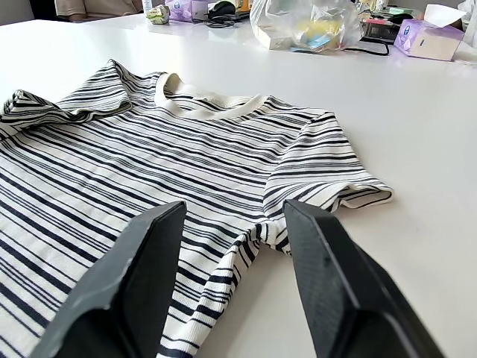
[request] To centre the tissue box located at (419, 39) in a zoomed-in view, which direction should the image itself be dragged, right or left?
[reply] left
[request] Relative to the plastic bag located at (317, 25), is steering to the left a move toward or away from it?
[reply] away from
